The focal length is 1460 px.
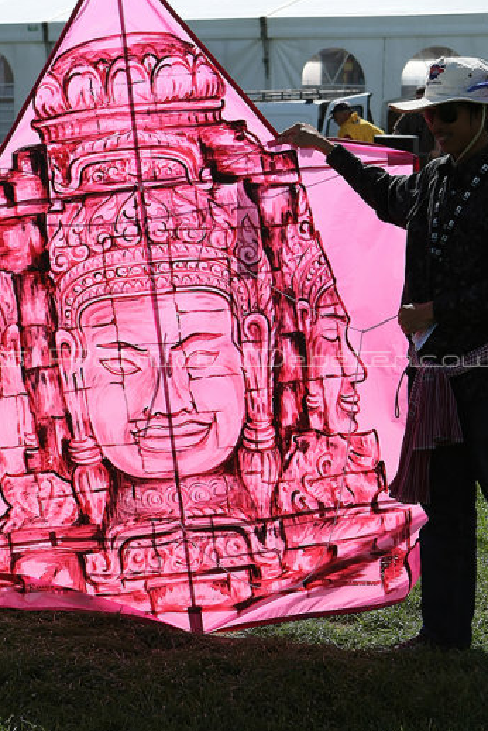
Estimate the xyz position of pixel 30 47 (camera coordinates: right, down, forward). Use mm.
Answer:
(-2975, -4428, 20229)

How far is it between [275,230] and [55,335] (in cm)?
80

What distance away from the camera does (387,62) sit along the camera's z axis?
16.9 m

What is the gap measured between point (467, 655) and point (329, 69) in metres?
14.8

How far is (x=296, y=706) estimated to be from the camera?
4.13m

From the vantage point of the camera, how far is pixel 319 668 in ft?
14.5

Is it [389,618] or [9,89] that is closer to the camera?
[389,618]

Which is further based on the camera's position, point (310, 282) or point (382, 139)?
point (382, 139)

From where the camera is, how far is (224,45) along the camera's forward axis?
59.1ft

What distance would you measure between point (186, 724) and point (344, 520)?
108 centimetres

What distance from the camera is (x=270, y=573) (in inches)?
186

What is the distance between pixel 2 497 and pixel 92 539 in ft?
1.09

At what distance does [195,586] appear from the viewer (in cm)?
467

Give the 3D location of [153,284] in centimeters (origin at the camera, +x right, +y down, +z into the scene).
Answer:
(-30, -27, 480)

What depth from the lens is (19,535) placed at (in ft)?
15.7

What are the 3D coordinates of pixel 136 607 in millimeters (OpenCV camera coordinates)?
(-344, 772, 4642)

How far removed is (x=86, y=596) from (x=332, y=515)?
33.6 inches

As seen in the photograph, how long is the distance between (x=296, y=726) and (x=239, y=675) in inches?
16.6

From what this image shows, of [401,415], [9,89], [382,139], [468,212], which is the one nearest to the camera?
[468,212]

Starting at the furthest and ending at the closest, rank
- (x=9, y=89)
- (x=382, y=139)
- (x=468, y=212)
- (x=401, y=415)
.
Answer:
(x=9, y=89)
(x=382, y=139)
(x=401, y=415)
(x=468, y=212)

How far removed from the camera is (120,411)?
4.82 m

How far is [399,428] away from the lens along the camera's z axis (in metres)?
5.00

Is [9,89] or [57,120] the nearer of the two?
[57,120]
